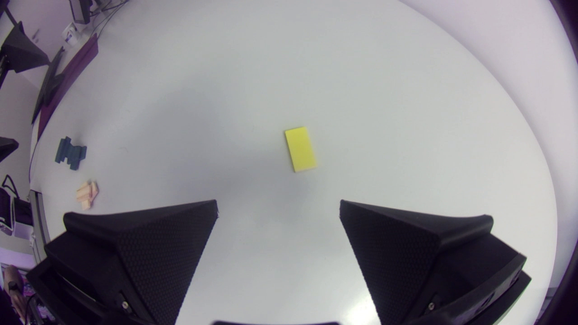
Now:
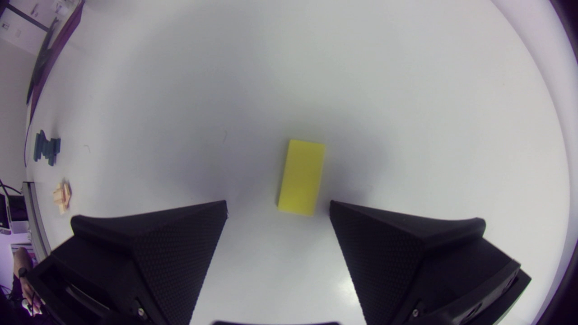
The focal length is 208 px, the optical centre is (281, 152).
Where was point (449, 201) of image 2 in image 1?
[405, 156]
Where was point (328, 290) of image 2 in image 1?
[334, 225]
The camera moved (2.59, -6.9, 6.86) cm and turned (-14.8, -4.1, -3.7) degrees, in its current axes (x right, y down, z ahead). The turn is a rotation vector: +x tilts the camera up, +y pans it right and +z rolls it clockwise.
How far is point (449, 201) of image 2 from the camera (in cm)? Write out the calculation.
In image 1: (405, 156)
Lens distortion: too large to triangulate
Depth ≈ 10.6 cm
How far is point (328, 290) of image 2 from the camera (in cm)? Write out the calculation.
In image 1: (334, 225)
Lens distortion: too large to triangulate
Depth ≈ 11.2 cm
